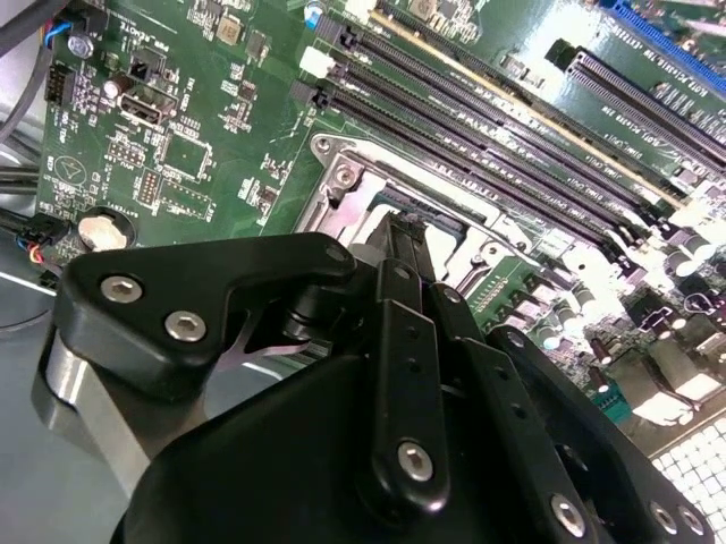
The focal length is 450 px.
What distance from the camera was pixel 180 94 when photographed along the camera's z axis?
6.32 inches

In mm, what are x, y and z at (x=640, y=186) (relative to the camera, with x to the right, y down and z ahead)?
(110, -33, 175)

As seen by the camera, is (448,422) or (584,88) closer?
(448,422)

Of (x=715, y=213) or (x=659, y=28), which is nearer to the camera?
(x=659, y=28)

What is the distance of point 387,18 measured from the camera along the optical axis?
133 millimetres

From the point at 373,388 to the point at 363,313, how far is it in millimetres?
33

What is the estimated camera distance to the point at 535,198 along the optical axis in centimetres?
17.8

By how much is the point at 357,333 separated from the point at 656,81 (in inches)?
5.51

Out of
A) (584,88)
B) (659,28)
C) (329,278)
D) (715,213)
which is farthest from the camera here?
(715,213)

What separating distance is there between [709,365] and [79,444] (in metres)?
0.249

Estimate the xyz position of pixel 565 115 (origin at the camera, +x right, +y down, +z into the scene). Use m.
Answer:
(0.073, -0.056, 0.161)

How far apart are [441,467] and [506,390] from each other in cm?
2.9

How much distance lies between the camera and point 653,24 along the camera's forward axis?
13.2cm

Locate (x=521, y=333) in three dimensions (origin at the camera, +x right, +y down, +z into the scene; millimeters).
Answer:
(45, 18, 126)

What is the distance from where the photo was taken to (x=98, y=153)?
6.86 inches

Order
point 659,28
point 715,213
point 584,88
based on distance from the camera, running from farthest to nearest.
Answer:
point 715,213, point 584,88, point 659,28

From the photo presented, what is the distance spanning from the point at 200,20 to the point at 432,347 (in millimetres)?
131

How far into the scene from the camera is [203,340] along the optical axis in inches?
2.82

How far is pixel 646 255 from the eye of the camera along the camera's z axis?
0.575 feet

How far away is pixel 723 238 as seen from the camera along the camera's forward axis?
0.191 m

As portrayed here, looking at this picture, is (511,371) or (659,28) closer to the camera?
(511,371)

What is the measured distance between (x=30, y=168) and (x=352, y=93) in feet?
0.485

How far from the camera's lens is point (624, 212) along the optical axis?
18.2 cm
